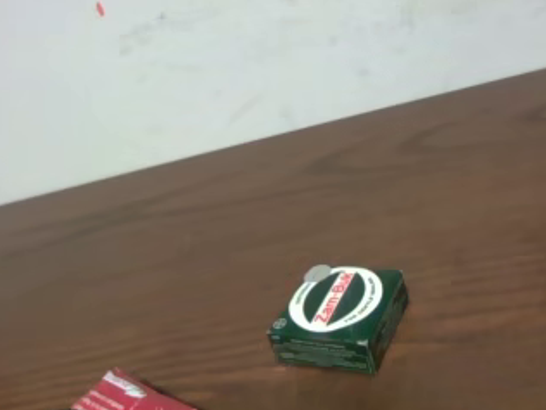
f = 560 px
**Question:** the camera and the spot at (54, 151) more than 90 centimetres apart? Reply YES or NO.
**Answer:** NO.

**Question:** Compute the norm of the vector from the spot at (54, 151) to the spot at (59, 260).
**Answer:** I get 17.3 centimetres.

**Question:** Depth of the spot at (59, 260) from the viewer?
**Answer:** The depth is 53.0 centimetres.

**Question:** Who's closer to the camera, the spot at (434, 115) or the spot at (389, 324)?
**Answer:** It looks like the spot at (389, 324) is nearer.

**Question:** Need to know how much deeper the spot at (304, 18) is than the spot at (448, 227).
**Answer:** Just about 16.9 centimetres.

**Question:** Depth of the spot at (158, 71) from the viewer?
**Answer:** The depth is 60.1 centimetres.

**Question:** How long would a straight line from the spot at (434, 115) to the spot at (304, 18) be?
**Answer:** Around 15.9 centimetres, point to point.

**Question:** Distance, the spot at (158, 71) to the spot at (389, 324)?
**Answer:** About 39.7 centimetres apart.

